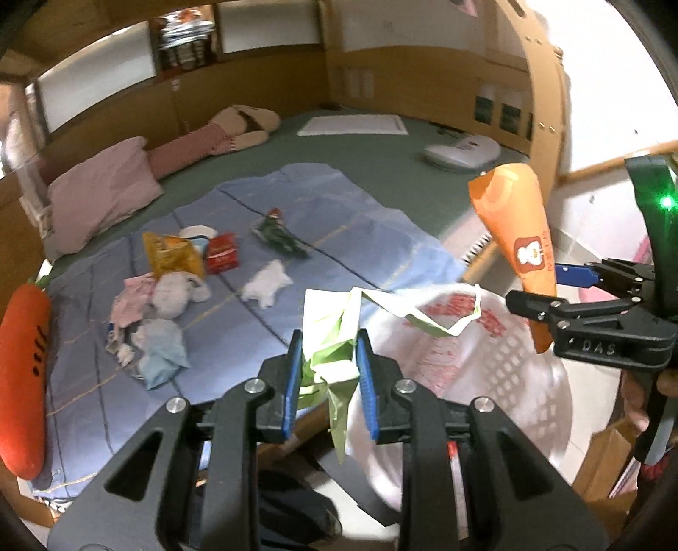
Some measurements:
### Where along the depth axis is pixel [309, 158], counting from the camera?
I'd say 83.3 centimetres.

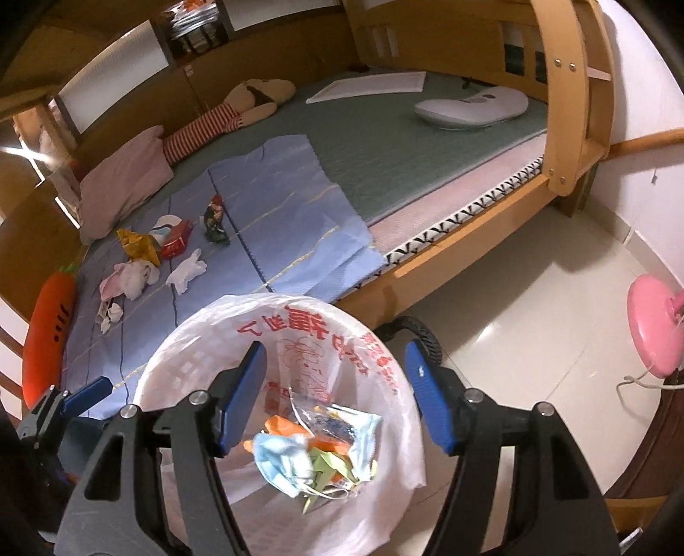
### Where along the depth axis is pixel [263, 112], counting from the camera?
I'd say 96.2 centimetres.

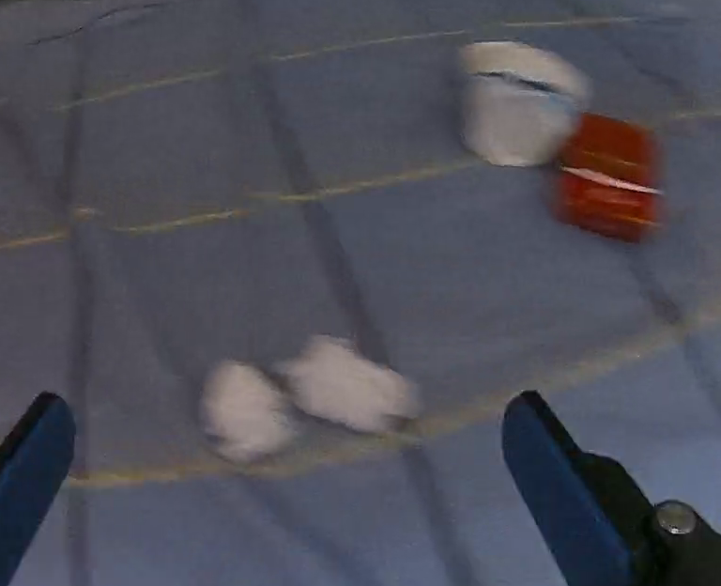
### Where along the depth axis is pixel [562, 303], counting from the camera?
I'd say 29.7 centimetres.

